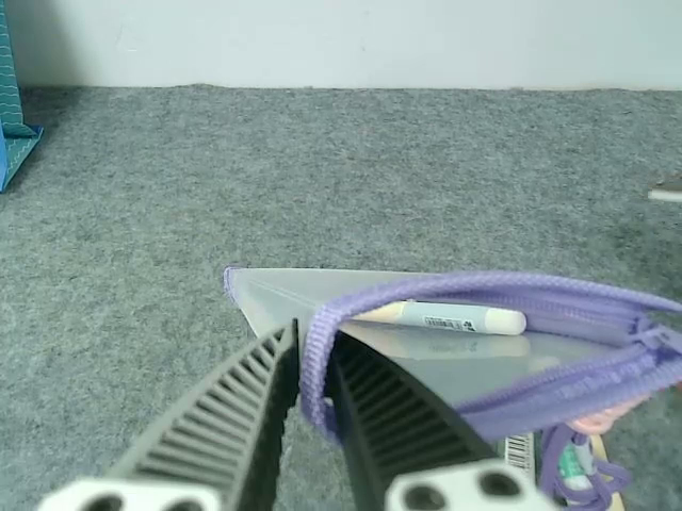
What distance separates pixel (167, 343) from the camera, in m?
0.307
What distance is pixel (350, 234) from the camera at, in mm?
370
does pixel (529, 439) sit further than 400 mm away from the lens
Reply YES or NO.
NO
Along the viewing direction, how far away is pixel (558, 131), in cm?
46.2
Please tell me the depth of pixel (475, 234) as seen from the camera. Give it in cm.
37.6
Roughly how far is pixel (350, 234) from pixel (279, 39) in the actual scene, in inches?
8.4
